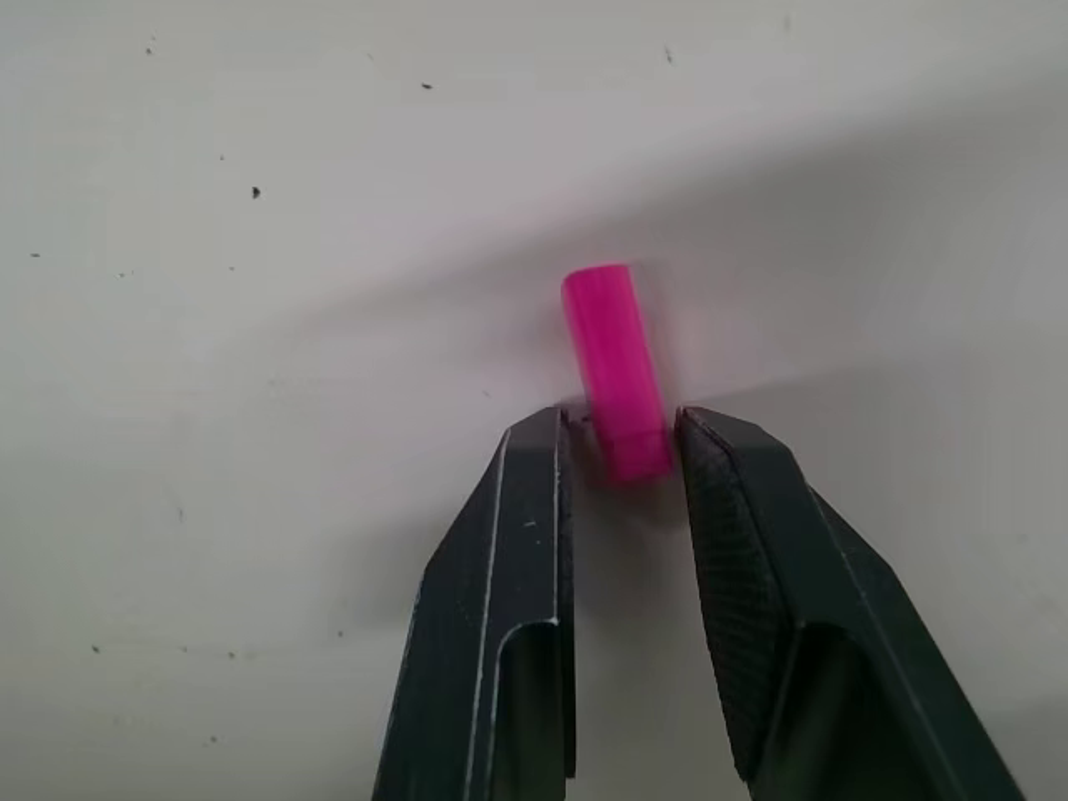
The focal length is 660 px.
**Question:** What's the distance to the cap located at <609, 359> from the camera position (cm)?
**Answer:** Around 9.2 cm

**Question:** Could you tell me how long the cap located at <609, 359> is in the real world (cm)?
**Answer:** Around 3.0 cm

